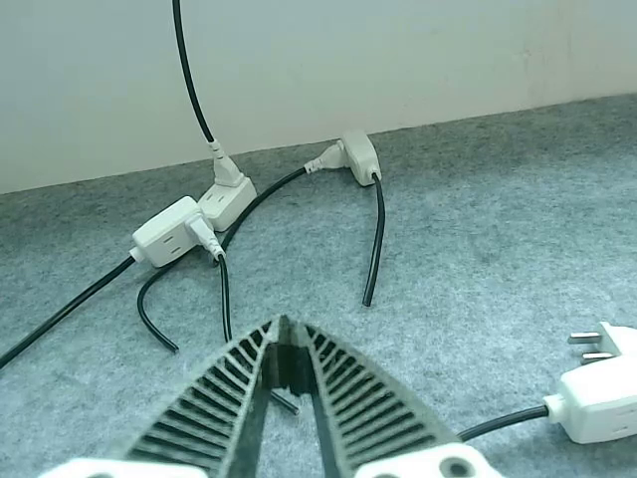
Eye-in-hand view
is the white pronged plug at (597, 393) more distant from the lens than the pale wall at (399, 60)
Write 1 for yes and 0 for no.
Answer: 0
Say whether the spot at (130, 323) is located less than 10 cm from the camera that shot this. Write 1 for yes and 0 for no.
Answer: 0
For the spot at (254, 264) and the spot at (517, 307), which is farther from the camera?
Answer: The spot at (254, 264).
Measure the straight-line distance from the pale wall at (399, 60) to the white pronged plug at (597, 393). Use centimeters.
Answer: 31.8 cm.
